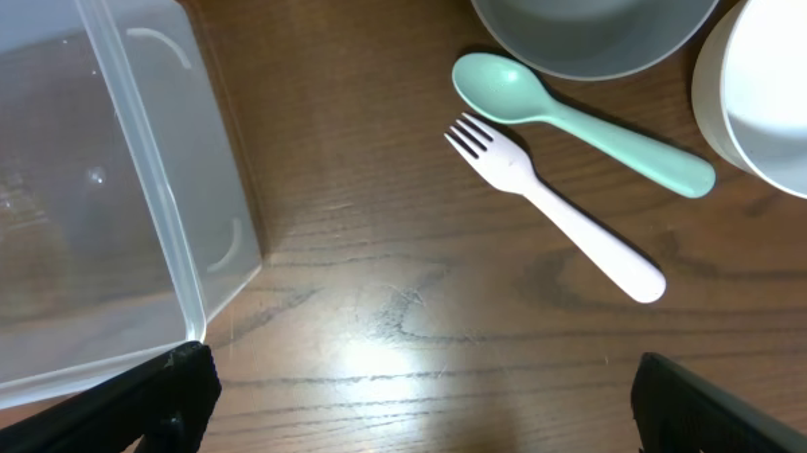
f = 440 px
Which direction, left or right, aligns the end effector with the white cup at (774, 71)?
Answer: right
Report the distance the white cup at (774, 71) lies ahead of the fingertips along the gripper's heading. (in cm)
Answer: roughly 18.0 centimetres
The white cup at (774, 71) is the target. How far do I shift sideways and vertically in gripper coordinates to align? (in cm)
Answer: 19.4 centimetres right, then 4.9 centimetres up
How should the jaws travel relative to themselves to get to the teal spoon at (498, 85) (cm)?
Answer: 4.2 centimetres right, then 4.1 centimetres up, then 17.4 centimetres forward
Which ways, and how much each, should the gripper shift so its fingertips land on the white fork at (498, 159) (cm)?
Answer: 4.4 centimetres right, then 0.2 centimetres up, then 16.7 centimetres forward
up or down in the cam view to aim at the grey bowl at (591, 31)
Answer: up
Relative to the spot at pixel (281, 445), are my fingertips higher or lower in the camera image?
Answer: higher
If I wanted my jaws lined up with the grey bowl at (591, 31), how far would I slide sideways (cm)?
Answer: 9.3 centimetres right
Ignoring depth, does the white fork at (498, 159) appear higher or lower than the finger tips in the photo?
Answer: higher
